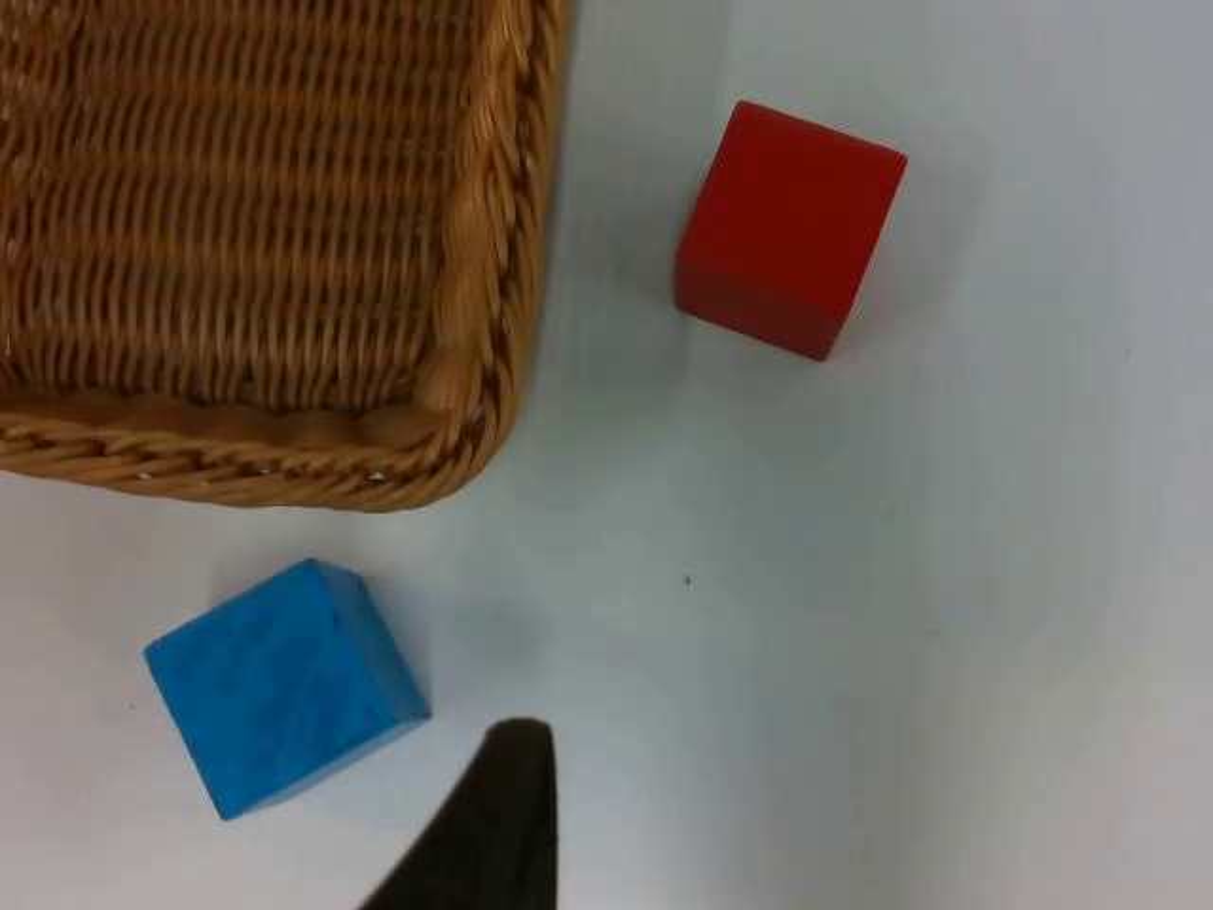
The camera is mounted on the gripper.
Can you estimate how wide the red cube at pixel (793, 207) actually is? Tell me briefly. Somewhere near 48 mm.
